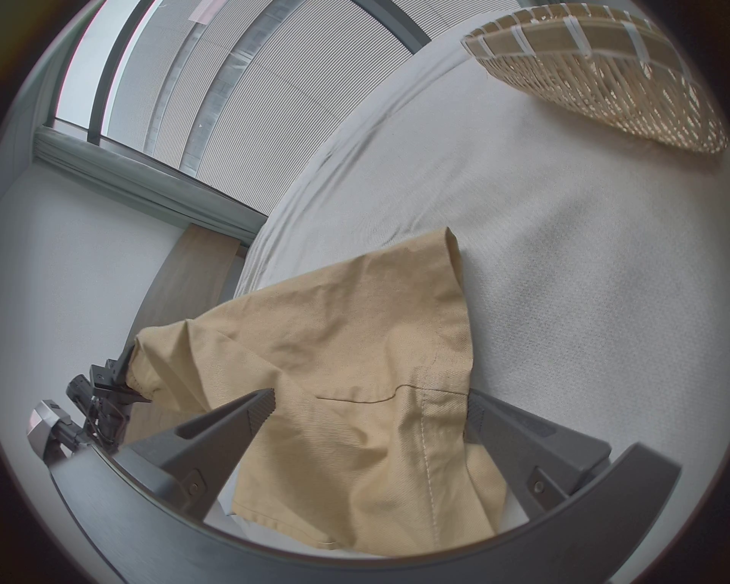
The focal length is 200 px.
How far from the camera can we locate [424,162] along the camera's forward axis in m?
0.182

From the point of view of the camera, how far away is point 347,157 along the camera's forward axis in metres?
0.381

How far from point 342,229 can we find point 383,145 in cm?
16.6

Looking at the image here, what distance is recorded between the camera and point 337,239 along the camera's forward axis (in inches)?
10.49

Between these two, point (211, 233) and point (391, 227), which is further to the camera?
point (211, 233)

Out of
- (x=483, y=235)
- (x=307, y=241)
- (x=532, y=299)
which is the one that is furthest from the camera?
(x=307, y=241)

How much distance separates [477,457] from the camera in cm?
7.3

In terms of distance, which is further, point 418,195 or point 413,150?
point 413,150

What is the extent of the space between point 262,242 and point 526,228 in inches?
35.85

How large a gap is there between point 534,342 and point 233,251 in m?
1.501

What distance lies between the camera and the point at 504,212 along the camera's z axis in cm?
10.4

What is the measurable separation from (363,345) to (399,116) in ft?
1.271

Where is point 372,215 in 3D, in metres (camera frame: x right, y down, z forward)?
(0.009, -0.090, 0.221)

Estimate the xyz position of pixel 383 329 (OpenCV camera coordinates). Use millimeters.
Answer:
(13, 24, 128)

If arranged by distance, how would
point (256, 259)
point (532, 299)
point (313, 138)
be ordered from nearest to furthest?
point (532, 299) < point (256, 259) < point (313, 138)

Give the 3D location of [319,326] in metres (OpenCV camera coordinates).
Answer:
(-0.036, 0.027, 0.155)

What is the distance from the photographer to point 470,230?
0.121 meters

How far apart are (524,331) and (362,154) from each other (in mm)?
377

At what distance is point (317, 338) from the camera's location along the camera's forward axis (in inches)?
6.02

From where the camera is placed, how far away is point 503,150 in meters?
0.112

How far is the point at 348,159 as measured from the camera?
14.50 inches

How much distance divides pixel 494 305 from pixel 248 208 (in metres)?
1.408

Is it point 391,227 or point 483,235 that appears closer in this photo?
point 483,235
